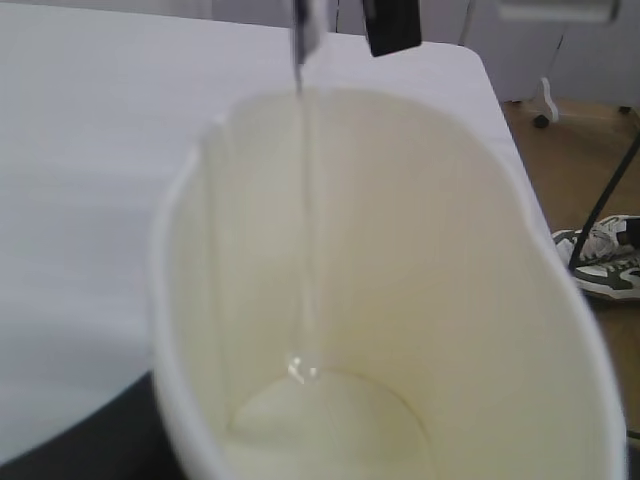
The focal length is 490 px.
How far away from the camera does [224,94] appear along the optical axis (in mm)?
368

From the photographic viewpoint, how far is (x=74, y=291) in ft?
0.730

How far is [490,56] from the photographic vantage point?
160.8cm

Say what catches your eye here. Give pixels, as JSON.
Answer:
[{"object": "shoe", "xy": [599, 257]}, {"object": "cup", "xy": [401, 301]}]

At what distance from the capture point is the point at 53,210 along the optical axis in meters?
0.262

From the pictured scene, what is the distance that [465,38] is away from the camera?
154.6cm

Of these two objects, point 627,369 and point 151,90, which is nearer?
point 151,90

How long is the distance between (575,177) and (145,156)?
1449 mm

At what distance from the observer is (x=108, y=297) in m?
0.221

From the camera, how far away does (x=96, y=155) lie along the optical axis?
0.987 feet

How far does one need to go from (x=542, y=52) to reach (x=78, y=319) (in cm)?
172.0

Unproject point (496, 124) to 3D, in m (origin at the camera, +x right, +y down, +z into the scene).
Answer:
(0.128, -0.072, 0.358)

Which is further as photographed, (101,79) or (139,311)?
(101,79)

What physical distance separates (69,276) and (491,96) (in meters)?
0.323

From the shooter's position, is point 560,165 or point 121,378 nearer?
point 121,378

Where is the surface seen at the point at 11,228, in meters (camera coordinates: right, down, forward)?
(-0.155, 0.002, 0.250)

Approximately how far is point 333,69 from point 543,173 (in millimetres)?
1249

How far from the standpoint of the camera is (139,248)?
0.245 meters
